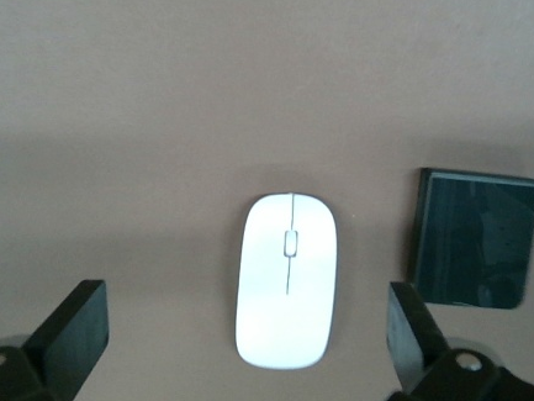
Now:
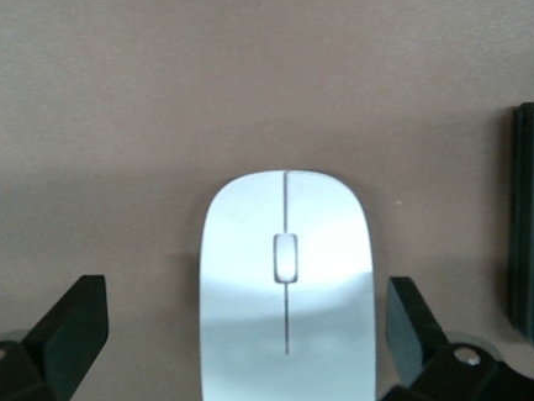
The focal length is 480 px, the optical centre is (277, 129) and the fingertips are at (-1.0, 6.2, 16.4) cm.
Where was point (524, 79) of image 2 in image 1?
[427, 153]
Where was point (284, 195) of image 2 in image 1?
[292, 208]
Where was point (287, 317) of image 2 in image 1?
[289, 275]
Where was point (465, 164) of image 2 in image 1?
[391, 196]
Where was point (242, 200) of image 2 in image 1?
[268, 208]
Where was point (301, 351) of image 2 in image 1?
[295, 294]
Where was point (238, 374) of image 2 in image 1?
[259, 304]
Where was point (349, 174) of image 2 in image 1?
[327, 198]
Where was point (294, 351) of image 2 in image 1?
[291, 293]
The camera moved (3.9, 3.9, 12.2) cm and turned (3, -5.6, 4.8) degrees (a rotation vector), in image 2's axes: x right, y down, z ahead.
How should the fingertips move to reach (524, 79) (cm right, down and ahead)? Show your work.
In image 1: (427, 153)
Lens distortion: small
With the camera's turn undone = (427, 153) rotated by (-3, 5.6, -4.8) degrees = (484, 164)
Disparity in y = 164 − 79 = 85 px
Pixels from centre = 164 − 129 = 35 px
Depth = (focal length × move down − pixels from centre × move ahead) / disparity = (480 × 3.9 − 35 × 12.2) / 85 = (1872 − 427) / 85 = 1445 / 85 = 17.0 cm
Right of the camera = (x − centre x) × depth / focal length = (524 − 277) × 17.0 / 480 = 8.7 cm
Down from the camera = (y − centre y) × depth / focal length = (79 − 129) × 17.0 / 480 = -1.8 cm
From the fingertips = (right, down, depth) − fingertips = (8.7, -1.8, 17.0) − (-1.0, 6.2, 16.4) = (9.7, -8.0, 0.6) cm
Between the fingers? no
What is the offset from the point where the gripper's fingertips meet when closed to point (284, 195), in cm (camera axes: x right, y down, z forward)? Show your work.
In image 1: (292, 208)
Lens distortion: small
With the camera's turn undone = (292, 208) rotated by (-3, 5.6, -4.8) degrees = (347, 231)
Disparity in x = 347 − 284 = 63 px
Pixels from centre = 347 − 277 = 70 px
Depth = (focal length × move right − pixels from centre × move ahead) / disparity = (480 × 3.9 − 70 × 12.2) / 63 = (1872 − 854) / 63 = 1018 / 63 = 16.2 cm
Right of the camera = (x − centre x) × depth / focal length = (284 − 277) × 16.2 / 480 = 0.2 cm
Down from the camera = (y − centre y) × depth / focal length = (195 − 129) × 16.2 / 480 = 2.2 cm
From the fingertips = (right, down, depth) − fingertips = (0.2, 2.2, 16.2) − (-1.0, 6.2, 16.4) = (1.2, -4.0, -0.2) cm
Between the fingers? no
